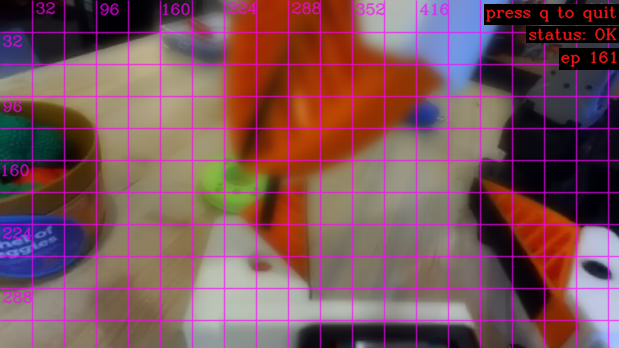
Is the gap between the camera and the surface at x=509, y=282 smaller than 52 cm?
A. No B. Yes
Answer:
B
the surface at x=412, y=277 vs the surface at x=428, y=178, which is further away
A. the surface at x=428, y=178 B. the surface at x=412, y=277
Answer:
A
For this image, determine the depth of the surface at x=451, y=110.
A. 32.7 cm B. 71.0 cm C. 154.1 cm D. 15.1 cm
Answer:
B
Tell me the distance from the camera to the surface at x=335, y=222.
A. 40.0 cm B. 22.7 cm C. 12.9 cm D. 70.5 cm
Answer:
A
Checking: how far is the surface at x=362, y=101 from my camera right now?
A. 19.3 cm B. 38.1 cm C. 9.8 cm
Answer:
C
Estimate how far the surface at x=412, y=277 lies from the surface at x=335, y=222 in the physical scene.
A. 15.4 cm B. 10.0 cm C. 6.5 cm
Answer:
B
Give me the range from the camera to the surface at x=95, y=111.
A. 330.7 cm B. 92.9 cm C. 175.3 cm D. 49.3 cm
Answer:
D
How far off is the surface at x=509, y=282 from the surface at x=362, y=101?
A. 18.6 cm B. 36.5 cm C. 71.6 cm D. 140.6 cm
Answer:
B
